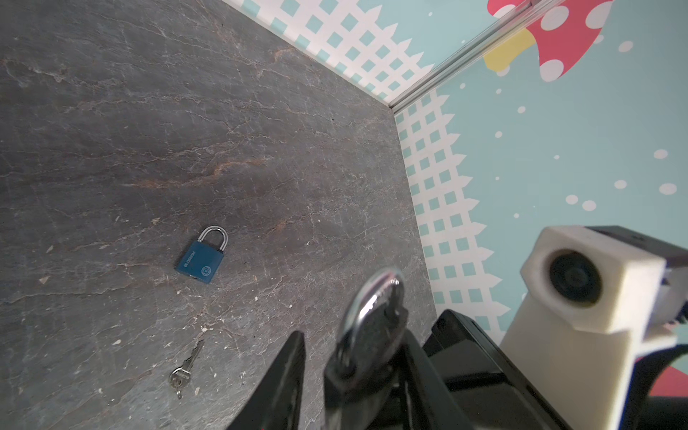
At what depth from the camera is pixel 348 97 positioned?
1.993 feet

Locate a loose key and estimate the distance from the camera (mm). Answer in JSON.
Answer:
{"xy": [183, 372], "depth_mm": 247}

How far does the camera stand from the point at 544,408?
103 mm

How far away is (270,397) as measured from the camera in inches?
2.49

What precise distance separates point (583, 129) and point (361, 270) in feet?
1.700

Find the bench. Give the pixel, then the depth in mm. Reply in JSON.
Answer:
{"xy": [186, 130], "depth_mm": 317}

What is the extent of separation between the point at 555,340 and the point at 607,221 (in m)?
0.518

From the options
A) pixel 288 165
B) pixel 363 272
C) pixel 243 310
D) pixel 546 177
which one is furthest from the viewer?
pixel 546 177

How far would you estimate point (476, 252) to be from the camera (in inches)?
23.74

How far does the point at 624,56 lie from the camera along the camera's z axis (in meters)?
0.450

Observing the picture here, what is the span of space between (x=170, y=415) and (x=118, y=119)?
0.296 meters

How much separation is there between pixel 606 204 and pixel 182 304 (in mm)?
699

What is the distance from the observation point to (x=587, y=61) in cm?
48.7

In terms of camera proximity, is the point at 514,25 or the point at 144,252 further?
the point at 514,25

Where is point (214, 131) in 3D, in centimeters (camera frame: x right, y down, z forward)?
(-19.1, -10.1, 34.2)

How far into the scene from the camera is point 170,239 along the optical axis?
27.3 cm

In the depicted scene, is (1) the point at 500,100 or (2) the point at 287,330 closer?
(2) the point at 287,330

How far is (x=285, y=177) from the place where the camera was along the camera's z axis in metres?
0.405

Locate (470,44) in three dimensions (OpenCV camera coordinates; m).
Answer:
(0.320, -0.401, 0.632)
